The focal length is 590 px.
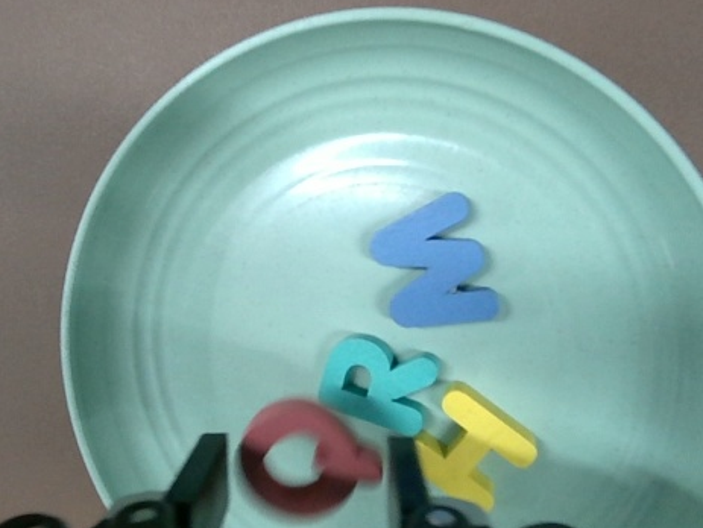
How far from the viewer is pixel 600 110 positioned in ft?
0.489

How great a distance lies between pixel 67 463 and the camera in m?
0.226

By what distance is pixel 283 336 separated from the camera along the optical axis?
0.195 metres

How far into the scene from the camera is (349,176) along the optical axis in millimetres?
184

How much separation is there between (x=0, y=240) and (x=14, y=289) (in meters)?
0.019

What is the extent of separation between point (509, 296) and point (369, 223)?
0.157ft

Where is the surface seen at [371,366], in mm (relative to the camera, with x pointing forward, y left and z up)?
(182, -6, -32)

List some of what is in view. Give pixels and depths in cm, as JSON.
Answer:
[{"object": "teal letter", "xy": [374, 384], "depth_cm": 18.1}, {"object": "pale green plate", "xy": [157, 196], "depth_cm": 18.9}, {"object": "blue letter", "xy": [435, 263], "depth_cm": 17.6}, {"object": "yellow letter", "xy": [479, 445], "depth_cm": 17.6}, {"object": "blurred red letter", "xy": [293, 466], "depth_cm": 19.6}]

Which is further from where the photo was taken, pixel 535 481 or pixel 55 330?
pixel 55 330

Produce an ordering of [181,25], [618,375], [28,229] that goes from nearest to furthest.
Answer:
[618,375]
[181,25]
[28,229]

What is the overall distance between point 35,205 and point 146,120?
0.075 meters

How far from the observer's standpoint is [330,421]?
14.7cm

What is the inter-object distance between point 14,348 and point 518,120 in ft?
0.663

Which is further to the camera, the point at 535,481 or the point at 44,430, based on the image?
the point at 44,430

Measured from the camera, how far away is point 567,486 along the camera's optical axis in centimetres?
17.6

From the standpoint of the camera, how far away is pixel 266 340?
0.197 m

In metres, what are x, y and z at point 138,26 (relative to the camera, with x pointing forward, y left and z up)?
(0.201, 0.073, 0.082)

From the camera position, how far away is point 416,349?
18.5cm
